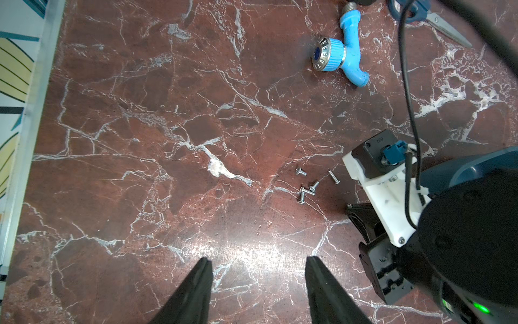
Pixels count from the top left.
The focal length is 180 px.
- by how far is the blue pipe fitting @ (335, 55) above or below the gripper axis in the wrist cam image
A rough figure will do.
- Roughly 0.10 m up.
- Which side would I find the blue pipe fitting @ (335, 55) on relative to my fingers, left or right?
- Should be right.
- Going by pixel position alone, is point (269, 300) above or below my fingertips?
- In the image, point (269, 300) is below the fingertips.
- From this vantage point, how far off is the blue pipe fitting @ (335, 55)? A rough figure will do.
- The depth is 0.24 m.
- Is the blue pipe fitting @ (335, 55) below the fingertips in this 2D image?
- No.
